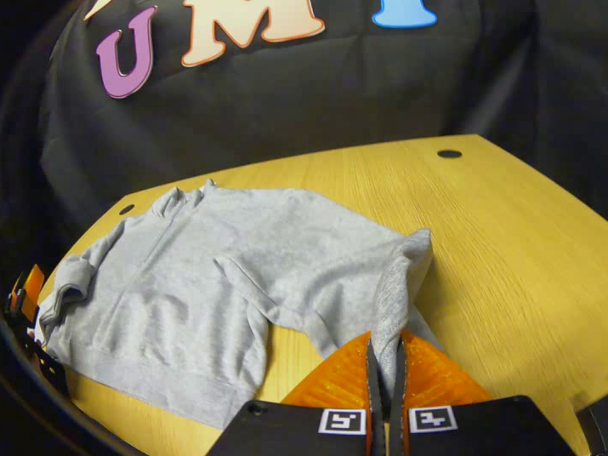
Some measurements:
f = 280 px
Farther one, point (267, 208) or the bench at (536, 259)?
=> point (267, 208)
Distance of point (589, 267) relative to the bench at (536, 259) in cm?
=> 7.3
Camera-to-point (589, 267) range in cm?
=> 17.5
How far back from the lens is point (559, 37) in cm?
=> 31.2
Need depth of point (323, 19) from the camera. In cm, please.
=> 49.8
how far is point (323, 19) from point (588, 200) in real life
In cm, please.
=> 93.1
